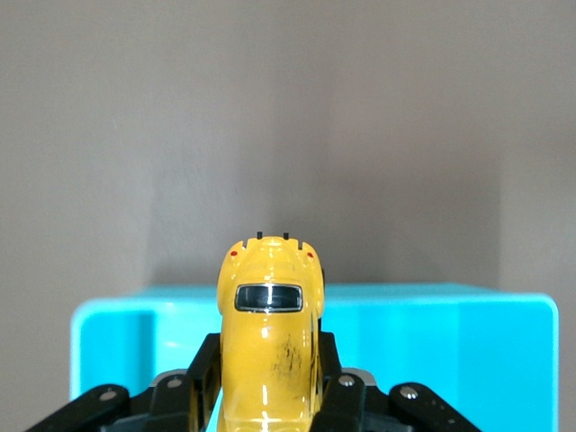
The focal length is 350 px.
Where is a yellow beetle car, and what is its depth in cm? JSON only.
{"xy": [271, 279], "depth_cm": 13.9}
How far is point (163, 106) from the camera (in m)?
0.30
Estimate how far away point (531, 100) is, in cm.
36.2
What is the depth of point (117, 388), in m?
0.11
